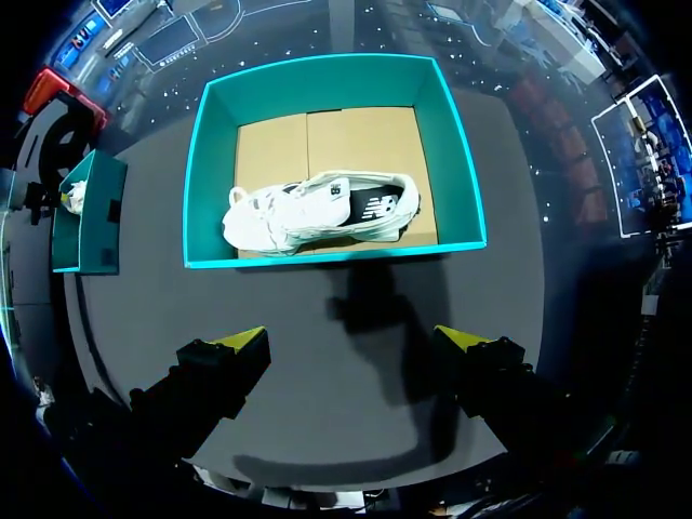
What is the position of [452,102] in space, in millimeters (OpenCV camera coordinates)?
(140, -203, 247)

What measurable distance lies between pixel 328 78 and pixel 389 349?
46.6cm

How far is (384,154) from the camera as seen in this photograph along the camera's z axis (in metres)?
0.379

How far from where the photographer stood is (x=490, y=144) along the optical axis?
395 millimetres

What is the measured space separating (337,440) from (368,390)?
147 mm

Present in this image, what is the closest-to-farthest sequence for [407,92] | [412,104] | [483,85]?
[407,92]
[412,104]
[483,85]

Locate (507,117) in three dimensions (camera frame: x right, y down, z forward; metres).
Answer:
(0.391, -0.330, 0.403)

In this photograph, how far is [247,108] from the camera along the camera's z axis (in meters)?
0.332

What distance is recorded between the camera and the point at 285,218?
27.9cm

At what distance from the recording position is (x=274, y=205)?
0.941 feet

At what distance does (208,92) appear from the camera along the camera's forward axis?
9.74 inches

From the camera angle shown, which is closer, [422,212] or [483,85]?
[422,212]

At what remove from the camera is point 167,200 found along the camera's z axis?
0.374 meters

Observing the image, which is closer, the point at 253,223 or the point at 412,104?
the point at 253,223

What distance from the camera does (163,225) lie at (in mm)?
371

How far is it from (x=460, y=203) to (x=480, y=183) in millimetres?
168

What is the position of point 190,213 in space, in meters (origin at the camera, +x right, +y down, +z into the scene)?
(-0.207, -0.046, 0.242)

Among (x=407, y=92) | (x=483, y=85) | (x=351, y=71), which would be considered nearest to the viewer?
(x=351, y=71)

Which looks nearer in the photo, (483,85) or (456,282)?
(456,282)

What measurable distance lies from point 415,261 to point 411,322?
106mm

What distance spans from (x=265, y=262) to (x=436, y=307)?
0.289 m

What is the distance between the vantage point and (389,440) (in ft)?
1.145

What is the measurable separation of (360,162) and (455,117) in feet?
0.596
